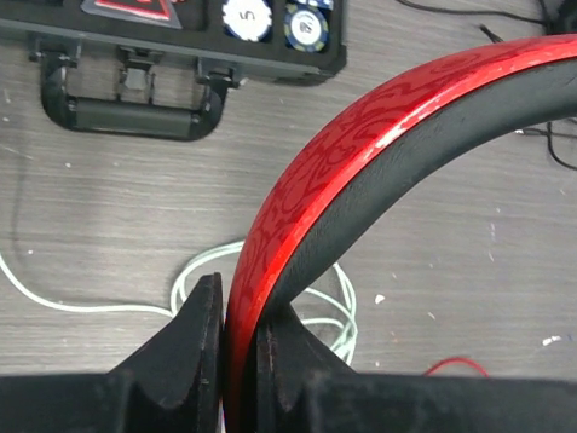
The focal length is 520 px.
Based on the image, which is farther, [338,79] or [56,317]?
[338,79]

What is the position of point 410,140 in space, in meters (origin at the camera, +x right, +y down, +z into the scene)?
(0.022, -0.014, 0.099)

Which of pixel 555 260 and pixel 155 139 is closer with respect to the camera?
pixel 155 139

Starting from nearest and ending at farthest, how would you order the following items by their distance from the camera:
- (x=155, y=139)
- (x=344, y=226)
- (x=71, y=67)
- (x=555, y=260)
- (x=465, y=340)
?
(x=344, y=226) < (x=71, y=67) < (x=155, y=139) < (x=465, y=340) < (x=555, y=260)

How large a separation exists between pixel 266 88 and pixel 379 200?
38.3 cm

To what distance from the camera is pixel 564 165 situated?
0.615 meters

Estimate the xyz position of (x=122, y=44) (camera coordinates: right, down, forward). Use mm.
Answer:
(-119, -123, 367)

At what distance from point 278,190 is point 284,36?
34.0 centimetres

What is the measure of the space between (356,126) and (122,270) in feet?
1.145

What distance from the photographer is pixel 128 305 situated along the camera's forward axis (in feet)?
1.366

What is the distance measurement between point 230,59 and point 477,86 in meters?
0.328

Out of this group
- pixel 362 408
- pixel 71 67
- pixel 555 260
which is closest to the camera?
pixel 362 408

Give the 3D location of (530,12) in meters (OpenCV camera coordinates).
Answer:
(0.264, -0.224, 0.598)

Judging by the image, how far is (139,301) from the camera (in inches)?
16.54

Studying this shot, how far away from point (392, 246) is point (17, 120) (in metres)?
0.352

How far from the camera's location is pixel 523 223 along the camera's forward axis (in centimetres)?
59.1

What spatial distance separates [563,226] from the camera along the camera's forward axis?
616 millimetres

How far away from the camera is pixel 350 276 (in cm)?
50.1

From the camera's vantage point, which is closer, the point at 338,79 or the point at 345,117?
the point at 345,117

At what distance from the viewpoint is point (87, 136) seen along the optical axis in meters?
0.405

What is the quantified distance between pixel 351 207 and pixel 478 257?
0.500 metres

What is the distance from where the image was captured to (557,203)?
61.2cm

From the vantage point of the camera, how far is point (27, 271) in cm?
38.6
